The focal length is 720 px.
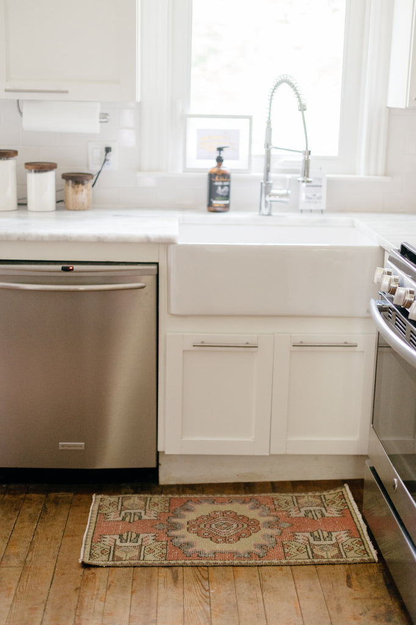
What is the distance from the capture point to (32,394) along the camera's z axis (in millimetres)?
2486

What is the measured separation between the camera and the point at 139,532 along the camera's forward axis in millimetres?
2346

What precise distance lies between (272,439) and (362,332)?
1.63 ft

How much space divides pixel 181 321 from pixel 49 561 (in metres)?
0.88

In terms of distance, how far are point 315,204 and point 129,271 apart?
0.98 m

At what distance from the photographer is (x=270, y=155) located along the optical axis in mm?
2936

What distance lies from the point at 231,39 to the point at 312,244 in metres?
1.09

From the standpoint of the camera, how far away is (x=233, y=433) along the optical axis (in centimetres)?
258

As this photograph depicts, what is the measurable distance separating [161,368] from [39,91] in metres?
1.11

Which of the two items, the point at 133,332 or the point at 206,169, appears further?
the point at 206,169

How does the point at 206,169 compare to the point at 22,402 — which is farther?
the point at 206,169

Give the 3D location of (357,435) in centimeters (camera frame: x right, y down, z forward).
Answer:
(54, 45, 260)

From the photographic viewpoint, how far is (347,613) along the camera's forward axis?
2.00 m

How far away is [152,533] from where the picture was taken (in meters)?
2.34

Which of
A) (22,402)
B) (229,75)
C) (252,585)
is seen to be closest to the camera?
(252,585)

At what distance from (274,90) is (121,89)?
63cm

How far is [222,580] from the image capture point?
6.97 ft

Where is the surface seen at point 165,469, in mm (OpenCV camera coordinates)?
(-158, 583, 2670)

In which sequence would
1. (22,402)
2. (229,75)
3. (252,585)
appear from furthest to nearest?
(229,75) → (22,402) → (252,585)

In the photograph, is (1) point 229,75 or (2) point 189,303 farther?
(1) point 229,75

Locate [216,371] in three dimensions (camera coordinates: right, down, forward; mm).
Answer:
(29, 207, 2518)

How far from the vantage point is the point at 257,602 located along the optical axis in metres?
2.04

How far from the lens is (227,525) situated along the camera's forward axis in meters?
2.39
